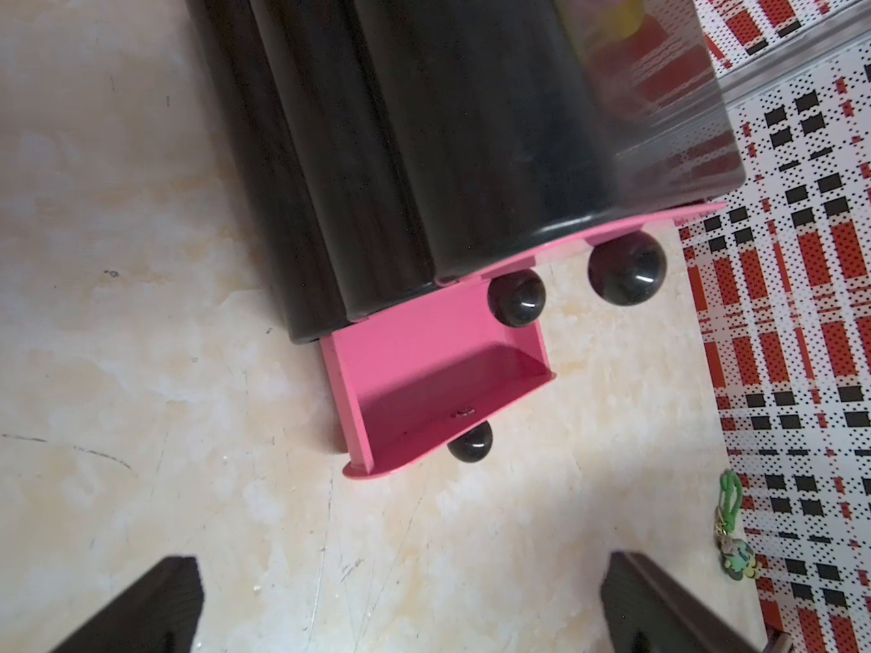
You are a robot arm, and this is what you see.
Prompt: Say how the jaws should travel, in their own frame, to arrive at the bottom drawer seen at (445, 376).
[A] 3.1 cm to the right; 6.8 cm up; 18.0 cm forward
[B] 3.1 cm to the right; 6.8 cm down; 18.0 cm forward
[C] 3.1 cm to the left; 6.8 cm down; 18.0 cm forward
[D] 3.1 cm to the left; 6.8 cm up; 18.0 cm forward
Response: B

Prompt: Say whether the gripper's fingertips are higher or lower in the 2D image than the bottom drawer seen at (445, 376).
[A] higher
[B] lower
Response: B

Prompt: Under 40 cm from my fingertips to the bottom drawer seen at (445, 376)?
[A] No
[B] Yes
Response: B

